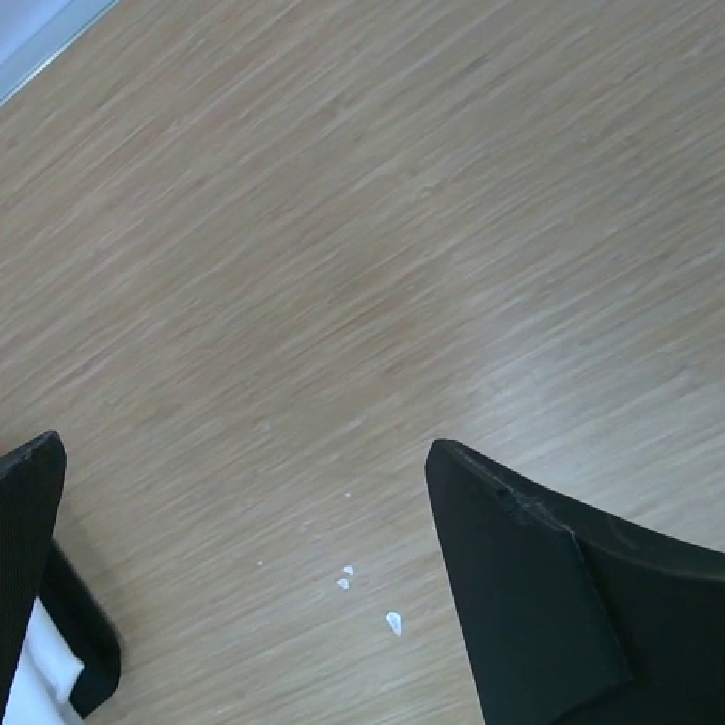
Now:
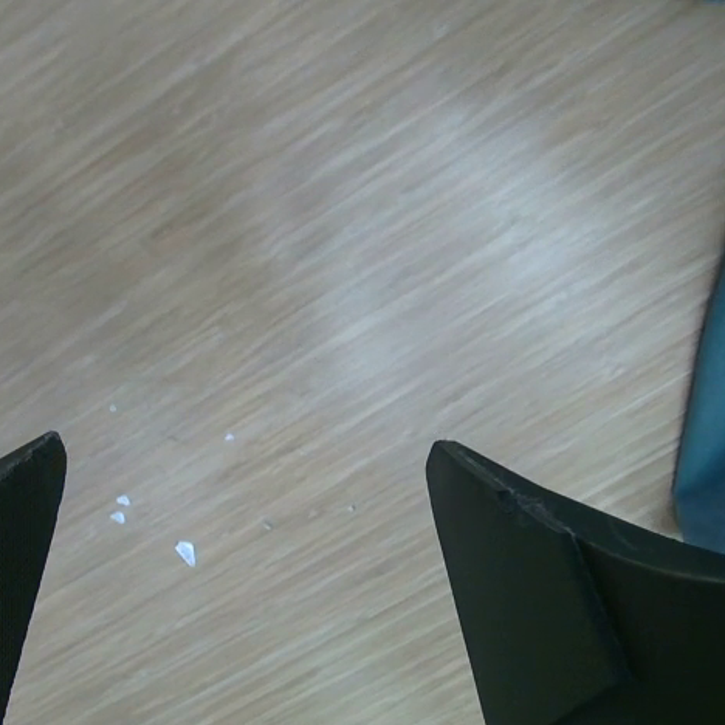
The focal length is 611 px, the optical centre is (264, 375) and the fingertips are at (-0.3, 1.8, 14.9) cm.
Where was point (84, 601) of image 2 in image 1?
[308, 653]
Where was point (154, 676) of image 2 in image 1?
out of view
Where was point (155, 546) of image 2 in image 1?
[370, 612]
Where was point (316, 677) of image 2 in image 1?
out of view
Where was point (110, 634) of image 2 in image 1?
[326, 686]
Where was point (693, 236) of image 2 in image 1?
out of view
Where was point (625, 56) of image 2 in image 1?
out of view
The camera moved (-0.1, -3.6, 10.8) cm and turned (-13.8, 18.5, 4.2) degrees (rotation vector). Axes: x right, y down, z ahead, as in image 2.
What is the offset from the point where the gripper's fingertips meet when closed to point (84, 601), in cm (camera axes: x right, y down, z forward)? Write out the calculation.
Same point in image 1: (308, 653)
Lens distortion: small
Without the rotation = (308, 653) rotated by (13.8, -18.5, -4.2) degrees = (125, 497)
Disparity in y = 497 - 601 = -104 px
Pixels from centre = 497 - 375 = 122 px
Depth = (focal length × move down - pixels from centre × move ahead) / disparity = (611 × (-3.6) - 122 × 10.8) / (-104) = (-2199.6 - 1317.6) / (-104) = -3517.2 / (-104) = 33.8 cm
Right of the camera ≈ -10.1 cm
Down from the camera ≈ 12.7 cm
Offset = (right, down, depth) - fingertips = (-10.1, 12.7, 33.8) - (-0.3, 1.8, 14.9) = (-9.8, 10.9, 18.9) cm
Between the fingers? no
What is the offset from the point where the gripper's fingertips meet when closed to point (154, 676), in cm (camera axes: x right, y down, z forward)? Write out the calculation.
Same point in image 1: out of view, so can't triangulate
Depth by eye ≈ 35.2 cm
Right of the camera ≈ -6.4 cm
Down from the camera ≈ 17.5 cm
Offset = (right, down, depth) - fingertips = (-6.4, 17.5, 35.2) - (-0.3, 1.8, 14.9) = (-6.1, 15.7, 20.3) cm
Between the fingers? no
